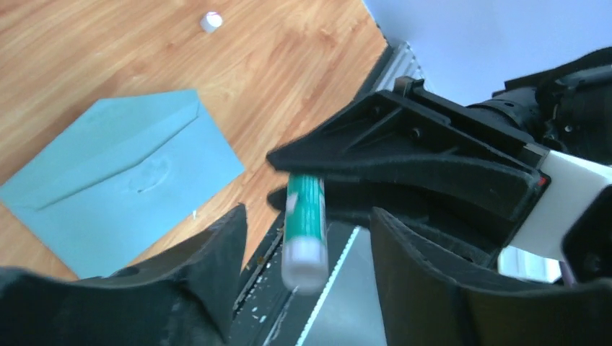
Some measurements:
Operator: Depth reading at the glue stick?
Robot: 12.2 centimeters
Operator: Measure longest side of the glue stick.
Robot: 5.6 centimeters
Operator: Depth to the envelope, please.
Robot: 35.2 centimeters
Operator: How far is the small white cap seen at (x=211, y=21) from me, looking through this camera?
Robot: 40.2 centimeters
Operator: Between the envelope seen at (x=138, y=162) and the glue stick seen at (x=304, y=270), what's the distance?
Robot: 30.5 centimeters
